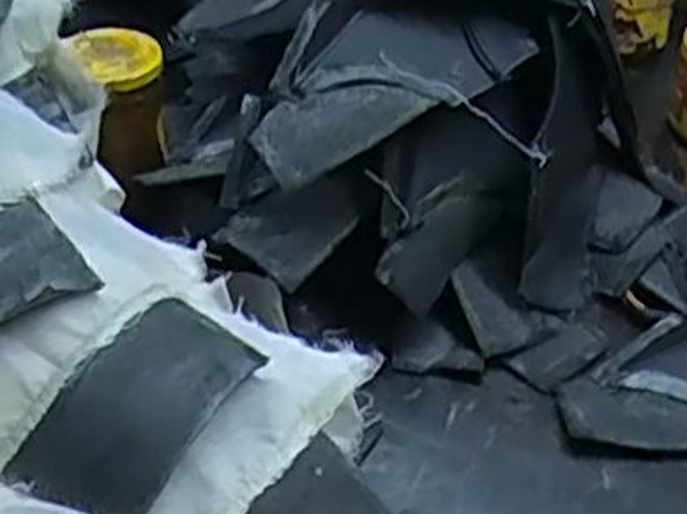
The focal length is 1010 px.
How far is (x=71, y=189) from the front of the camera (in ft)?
1.629

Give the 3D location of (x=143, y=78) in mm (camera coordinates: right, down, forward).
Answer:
(-110, -98, 561)

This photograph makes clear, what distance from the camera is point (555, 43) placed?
1.697ft

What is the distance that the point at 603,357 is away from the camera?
1.743ft

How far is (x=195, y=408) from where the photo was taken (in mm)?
414

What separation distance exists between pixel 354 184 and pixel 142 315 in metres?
0.128

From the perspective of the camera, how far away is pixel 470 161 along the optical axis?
1.735 feet

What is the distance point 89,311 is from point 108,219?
0.217 feet

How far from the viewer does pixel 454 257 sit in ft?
1.747

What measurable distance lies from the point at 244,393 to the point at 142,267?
0.083m

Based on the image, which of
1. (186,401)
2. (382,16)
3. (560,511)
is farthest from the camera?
(382,16)

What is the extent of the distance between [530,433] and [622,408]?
4.9 centimetres

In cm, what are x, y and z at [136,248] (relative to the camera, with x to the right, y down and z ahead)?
(-10.0, -0.4, 49.2)

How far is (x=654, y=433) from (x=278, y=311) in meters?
0.204

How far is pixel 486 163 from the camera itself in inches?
20.95

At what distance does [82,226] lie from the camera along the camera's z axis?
489 millimetres

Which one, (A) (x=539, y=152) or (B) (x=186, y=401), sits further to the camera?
(A) (x=539, y=152)

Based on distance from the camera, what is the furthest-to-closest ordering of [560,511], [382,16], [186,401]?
[382,16]
[560,511]
[186,401]

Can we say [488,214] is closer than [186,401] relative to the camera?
No

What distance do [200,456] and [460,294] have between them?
0.594ft

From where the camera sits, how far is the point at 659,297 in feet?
1.830

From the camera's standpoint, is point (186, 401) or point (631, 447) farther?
point (631, 447)

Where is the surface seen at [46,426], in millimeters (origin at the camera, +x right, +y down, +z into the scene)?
(-121, 69, 418)
